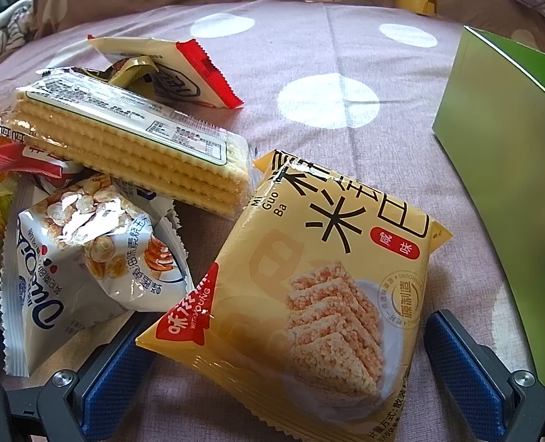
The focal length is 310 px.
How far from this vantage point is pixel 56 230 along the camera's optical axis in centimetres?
7.9

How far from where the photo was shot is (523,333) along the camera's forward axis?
9.3 centimetres

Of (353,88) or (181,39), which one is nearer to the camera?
(353,88)

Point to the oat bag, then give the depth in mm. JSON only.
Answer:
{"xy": [90, 266], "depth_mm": 80}

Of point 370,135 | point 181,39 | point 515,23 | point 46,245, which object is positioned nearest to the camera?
point 46,245

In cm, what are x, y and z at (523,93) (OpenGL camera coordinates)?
(9.7, 5.1, -8.6)

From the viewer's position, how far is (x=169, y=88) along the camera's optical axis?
0.17 meters

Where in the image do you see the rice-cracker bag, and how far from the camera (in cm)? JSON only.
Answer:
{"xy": [313, 306], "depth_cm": 7.6}

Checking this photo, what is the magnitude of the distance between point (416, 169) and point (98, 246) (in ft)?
0.49

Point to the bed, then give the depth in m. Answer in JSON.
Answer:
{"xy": [328, 43], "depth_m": 0.251}

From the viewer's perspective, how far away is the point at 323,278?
80mm

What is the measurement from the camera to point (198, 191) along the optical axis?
0.344 feet

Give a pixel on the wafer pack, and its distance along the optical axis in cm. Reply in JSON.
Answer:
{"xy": [131, 139], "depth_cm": 9.5}

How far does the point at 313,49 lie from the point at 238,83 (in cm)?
8.6

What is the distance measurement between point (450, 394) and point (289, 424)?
0.195ft

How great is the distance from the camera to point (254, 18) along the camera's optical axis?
300 mm

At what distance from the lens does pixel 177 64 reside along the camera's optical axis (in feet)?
0.45

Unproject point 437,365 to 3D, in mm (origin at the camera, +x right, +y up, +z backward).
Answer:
(56, -50, -88)

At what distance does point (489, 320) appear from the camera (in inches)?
3.90

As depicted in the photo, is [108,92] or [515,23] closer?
[108,92]

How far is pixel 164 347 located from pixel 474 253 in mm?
128
